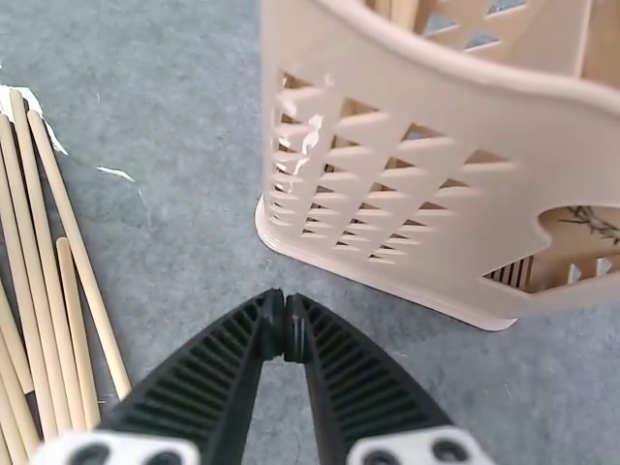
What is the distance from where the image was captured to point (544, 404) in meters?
0.216

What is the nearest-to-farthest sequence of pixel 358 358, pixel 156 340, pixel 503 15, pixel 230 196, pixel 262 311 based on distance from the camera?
pixel 358 358
pixel 262 311
pixel 503 15
pixel 156 340
pixel 230 196

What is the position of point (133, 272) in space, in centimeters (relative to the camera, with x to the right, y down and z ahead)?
(-8.9, 1.9, 20.9)

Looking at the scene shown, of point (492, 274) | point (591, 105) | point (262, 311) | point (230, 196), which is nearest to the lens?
point (591, 105)

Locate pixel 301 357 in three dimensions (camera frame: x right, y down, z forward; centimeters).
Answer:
(-0.5, 3.3, 11.7)

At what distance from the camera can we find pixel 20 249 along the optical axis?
20.3cm

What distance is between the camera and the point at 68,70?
238 millimetres

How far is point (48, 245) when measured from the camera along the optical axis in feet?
0.676

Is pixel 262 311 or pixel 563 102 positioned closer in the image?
pixel 563 102

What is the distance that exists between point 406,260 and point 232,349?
0.313 ft

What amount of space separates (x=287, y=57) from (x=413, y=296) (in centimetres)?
15.3

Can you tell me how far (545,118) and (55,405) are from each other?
0.207 m

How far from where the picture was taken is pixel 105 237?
0.696 feet

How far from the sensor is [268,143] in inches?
5.24

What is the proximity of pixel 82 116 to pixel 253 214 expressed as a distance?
0.341 feet

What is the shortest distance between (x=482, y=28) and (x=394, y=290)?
12.2cm

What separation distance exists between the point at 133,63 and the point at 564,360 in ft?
0.921

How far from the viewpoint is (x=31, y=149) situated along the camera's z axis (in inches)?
8.66

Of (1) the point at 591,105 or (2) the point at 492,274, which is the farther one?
(2) the point at 492,274

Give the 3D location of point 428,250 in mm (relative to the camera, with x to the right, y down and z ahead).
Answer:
(40, 6, 161)

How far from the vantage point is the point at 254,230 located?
22.4cm

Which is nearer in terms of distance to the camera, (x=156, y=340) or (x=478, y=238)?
(x=478, y=238)

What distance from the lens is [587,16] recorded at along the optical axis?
0.102 m
